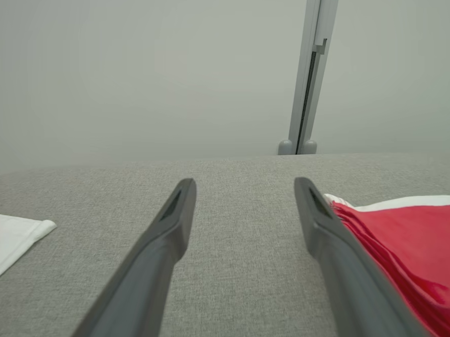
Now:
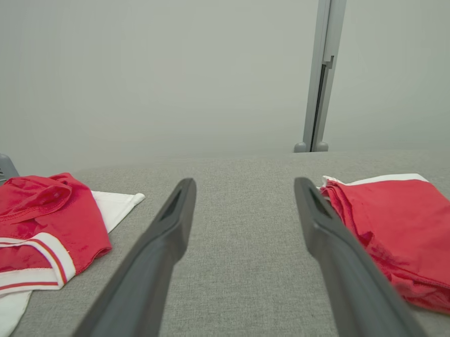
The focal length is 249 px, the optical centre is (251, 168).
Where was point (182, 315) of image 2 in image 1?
out of view
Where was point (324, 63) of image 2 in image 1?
[315, 50]
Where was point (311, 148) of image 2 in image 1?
[297, 147]
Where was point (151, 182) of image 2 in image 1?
[75, 200]
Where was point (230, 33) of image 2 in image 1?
[201, 6]
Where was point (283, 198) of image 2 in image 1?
[261, 228]
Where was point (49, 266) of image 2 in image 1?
out of view
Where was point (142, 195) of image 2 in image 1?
[51, 224]
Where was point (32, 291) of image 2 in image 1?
out of view
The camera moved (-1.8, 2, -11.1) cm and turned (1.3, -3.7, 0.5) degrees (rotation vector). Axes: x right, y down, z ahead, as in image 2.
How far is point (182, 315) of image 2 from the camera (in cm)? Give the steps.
Match in image 1: out of view, so can't triangulate
Depth by eye ≈ 21.0 cm
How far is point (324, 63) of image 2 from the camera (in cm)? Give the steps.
Match in image 1: (315, 50)
Lens distortion: small
Corrected for the turn = (315, 50) rotated by (-1.3, 3.7, -0.5) degrees = (331, 54)
Shift in y = 54 - 63 = -9 px, too small to triangulate
Depth by eye ≈ 70.5 cm
